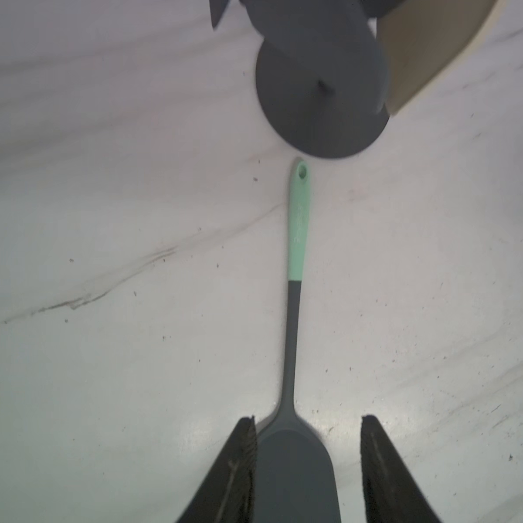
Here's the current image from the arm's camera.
How much should the hand move in the plane at right angles to the fingers to point right at the mint-handled spatula located at x=294, y=469 (inches)? Number only. Use signs: + is right and up.
Answer: 0, -7
Say the depth of the mint-handled spatula located at x=294, y=469. Measure in inches. Number only.
Answer: 10
